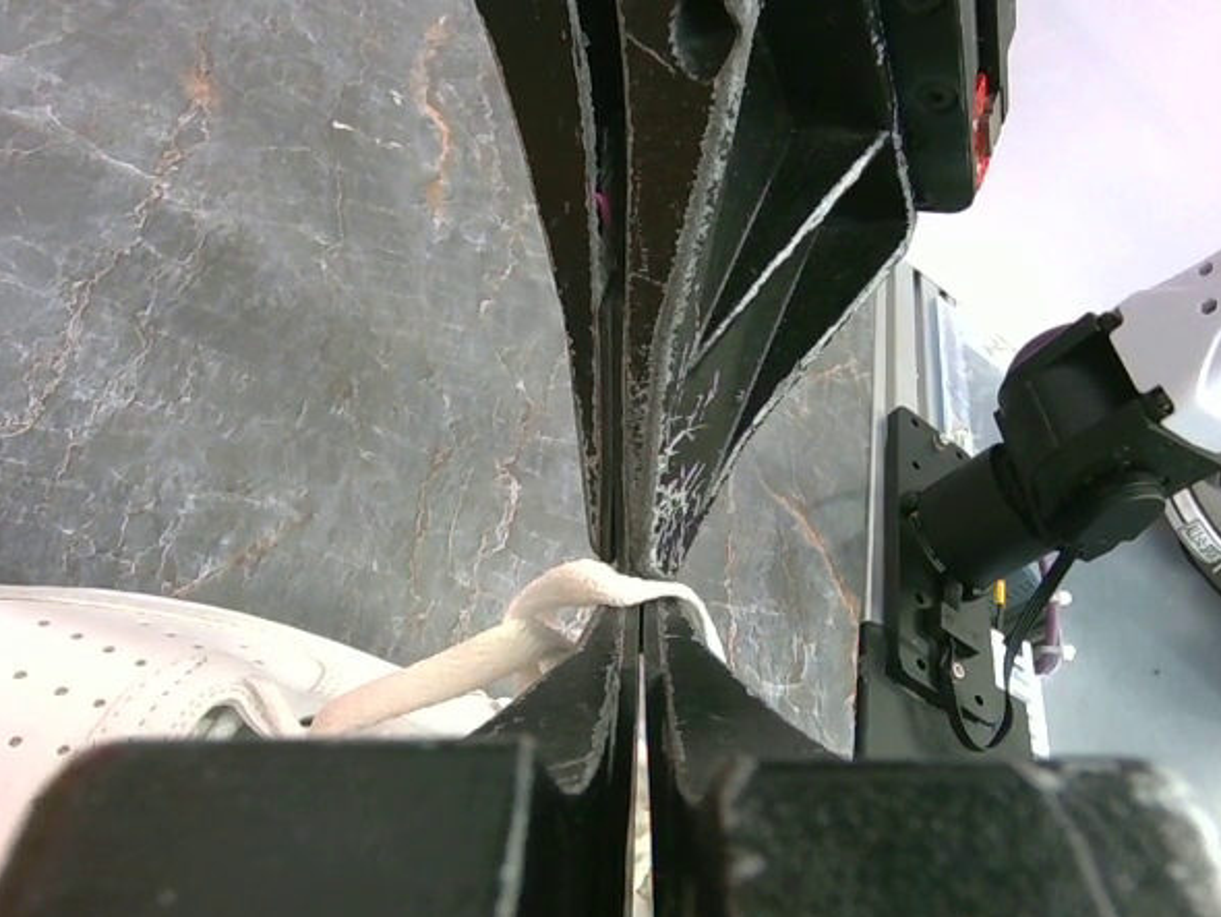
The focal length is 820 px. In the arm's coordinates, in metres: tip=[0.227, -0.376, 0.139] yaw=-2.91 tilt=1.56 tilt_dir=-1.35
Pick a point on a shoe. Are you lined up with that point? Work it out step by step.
Shoe: at (102, 663)
Spot straight below the gripper: (420, 801)
Offset right in the picture ≈ -0.084 m
Offset up in the picture ≈ -0.006 m (measured parallel to the ground, though from here the point appears above the landing spot)
Picture right, in the arm's axes = (cos(yaw), sin(yaw)) = (cos(-2.91), sin(-2.91)) = (-0.973, -0.230)
Picture up, in the arm's axes = (-sin(yaw), cos(yaw)) = (0.230, -0.973)
Move = offset right × picture right + offset up × picture up = -0.084 × (-0.973, -0.230) + (-0.006) × (0.230, -0.973) = (0.080, 0.025) m
Goal = tip + move = (0.227, -0.376) + (0.080, 0.025) = (0.307, -0.351) m
Distance to move = √(0.080² + 0.025²) = 0.084 m
Lined up (within 0.02 m)? 0.084 ≥ 0.02, so no
